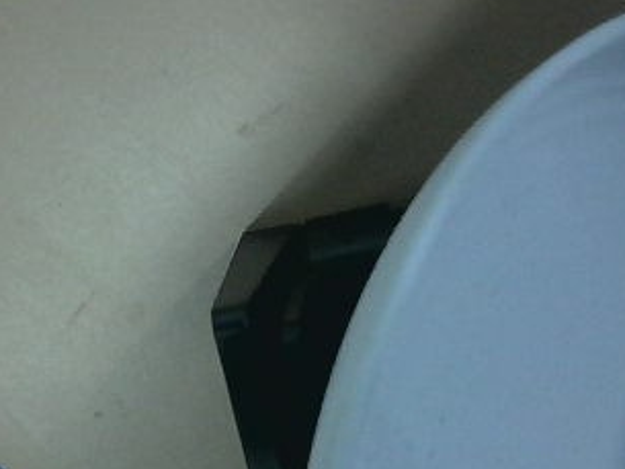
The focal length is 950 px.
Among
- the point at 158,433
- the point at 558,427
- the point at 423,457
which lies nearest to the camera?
the point at 423,457

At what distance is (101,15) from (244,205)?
63 millimetres

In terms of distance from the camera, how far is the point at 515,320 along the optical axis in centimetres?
20.9

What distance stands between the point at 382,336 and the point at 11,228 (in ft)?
0.451

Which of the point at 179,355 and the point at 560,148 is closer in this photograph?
the point at 560,148

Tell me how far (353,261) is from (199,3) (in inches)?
3.09

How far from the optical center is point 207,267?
259mm

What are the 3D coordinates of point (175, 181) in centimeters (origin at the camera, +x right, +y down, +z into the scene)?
(-3.7, -1.4, 25.4)

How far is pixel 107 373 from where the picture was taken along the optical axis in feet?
0.871

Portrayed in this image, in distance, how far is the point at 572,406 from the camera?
22.1cm

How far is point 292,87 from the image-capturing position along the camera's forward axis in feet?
0.817

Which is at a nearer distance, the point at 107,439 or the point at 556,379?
the point at 556,379

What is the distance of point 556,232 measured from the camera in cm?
20.8

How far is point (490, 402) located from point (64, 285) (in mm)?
121

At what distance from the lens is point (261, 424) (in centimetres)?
19.7

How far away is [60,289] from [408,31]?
0.384ft

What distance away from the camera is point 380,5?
9.64 inches

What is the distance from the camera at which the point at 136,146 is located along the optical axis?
0.252 meters

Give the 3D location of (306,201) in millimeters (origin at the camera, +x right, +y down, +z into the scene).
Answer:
(-2, -9, 255)

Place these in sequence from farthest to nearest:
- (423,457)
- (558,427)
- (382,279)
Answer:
(558,427), (423,457), (382,279)

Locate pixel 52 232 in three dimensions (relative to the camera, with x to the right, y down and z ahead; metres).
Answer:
(-0.072, -0.001, 0.257)
